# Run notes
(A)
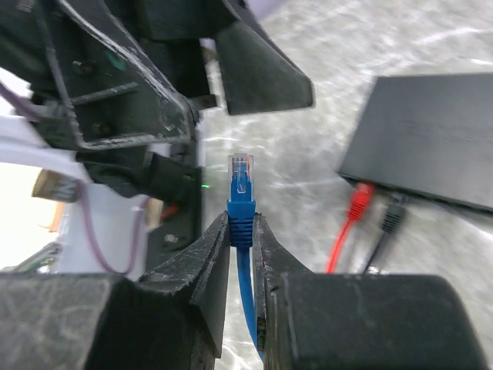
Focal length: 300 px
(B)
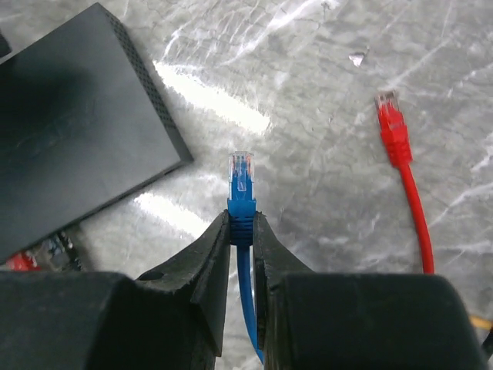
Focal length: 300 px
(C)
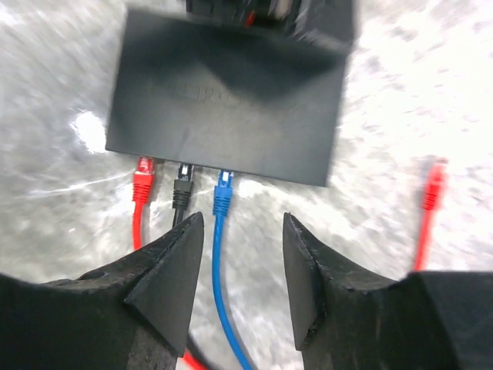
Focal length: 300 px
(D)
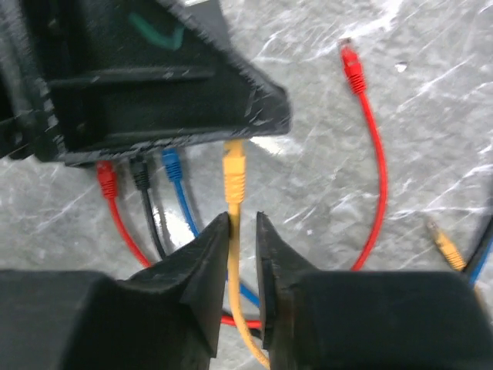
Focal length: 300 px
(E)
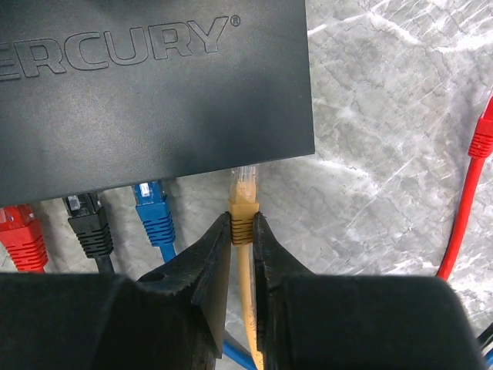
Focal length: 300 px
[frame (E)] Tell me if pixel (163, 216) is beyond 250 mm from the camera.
No

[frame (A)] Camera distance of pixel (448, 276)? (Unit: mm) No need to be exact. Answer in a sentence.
From the lens, pixel (448, 276) is about 211 mm away.

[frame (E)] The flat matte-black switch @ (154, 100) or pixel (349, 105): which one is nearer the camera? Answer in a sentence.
Comparing the flat matte-black switch @ (154, 100) with pixel (349, 105), the nearer to the camera is the flat matte-black switch @ (154, 100).

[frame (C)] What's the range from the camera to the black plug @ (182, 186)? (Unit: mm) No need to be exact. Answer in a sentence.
The picture puts the black plug @ (182, 186) at a depth of 217 mm.

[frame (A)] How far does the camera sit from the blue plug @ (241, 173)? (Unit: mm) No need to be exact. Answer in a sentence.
The depth of the blue plug @ (241, 173) is 137 mm.

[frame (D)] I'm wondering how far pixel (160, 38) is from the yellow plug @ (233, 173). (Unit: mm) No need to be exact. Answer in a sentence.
The distance from the yellow plug @ (233, 173) to pixel (160, 38) is 59 mm.

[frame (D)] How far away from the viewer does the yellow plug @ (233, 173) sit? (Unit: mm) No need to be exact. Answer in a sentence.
From the lens, the yellow plug @ (233, 173) is about 131 mm away.

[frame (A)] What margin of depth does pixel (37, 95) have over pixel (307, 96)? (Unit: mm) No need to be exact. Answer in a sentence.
The range offset of pixel (37, 95) beyond pixel (307, 96) is 107 mm.

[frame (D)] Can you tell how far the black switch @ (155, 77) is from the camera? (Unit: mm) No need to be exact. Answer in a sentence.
The black switch @ (155, 77) is at a depth of 98 mm.

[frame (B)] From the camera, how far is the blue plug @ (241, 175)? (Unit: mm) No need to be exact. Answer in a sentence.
From the look of it, the blue plug @ (241, 175) is 137 mm from the camera.

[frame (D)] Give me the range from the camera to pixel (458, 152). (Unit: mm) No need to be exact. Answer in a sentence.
From the lens, pixel (458, 152) is about 246 mm away.

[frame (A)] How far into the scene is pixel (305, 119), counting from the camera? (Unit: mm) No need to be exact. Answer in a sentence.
From the lens, pixel (305, 119) is about 355 mm away.

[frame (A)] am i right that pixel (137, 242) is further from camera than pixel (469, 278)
Yes

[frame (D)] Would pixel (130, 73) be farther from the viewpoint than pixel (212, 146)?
No

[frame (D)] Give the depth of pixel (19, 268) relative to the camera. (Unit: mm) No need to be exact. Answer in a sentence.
Measured from the camera, pixel (19, 268) is 276 mm away.

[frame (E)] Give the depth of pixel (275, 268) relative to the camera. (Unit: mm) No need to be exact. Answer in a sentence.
Along the camera's viewing axis, pixel (275, 268) is 82 mm out.

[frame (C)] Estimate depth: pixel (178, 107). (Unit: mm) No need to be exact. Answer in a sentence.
The estimated depth of pixel (178, 107) from the camera is 208 mm.

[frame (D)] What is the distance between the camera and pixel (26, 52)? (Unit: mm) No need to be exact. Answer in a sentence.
The depth of pixel (26, 52) is 81 mm.

